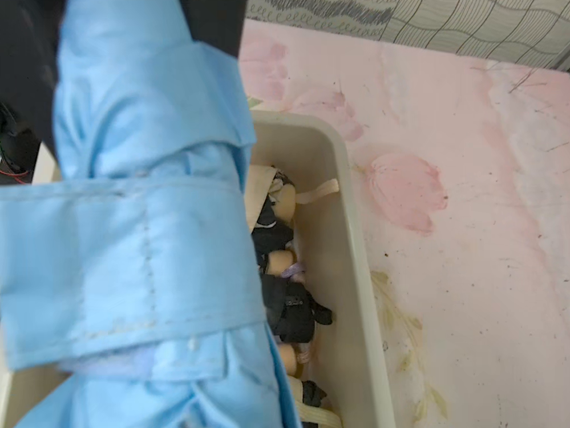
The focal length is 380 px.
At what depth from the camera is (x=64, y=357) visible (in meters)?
0.069

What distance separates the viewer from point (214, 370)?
2.88 inches

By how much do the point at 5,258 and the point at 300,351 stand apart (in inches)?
10.55

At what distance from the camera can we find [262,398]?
0.260 ft

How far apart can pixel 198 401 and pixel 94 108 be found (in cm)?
6.1

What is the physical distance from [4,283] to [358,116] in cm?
50.4

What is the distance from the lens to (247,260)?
0.090 m

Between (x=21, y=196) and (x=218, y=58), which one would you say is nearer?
(x=21, y=196)

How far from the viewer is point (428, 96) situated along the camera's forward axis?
1.900 feet

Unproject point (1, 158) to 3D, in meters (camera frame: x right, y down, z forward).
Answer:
(-0.284, -0.051, 0.372)

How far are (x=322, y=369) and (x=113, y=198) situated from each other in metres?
0.251

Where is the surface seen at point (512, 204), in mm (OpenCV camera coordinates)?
(294, -9, 518)

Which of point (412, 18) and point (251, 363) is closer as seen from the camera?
point (251, 363)

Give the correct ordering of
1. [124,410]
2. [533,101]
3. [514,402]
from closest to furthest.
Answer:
[124,410], [514,402], [533,101]

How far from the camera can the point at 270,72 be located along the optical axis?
21.00 inches

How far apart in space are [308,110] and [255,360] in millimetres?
464

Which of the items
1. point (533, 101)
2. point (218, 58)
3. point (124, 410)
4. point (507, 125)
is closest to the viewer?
point (124, 410)

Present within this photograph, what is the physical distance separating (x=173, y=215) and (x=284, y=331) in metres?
0.231

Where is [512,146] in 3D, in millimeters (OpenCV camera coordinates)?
(320, -86, 569)

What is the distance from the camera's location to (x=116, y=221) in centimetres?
7.6

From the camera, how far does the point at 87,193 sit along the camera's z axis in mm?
75

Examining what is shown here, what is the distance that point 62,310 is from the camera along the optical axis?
0.071m
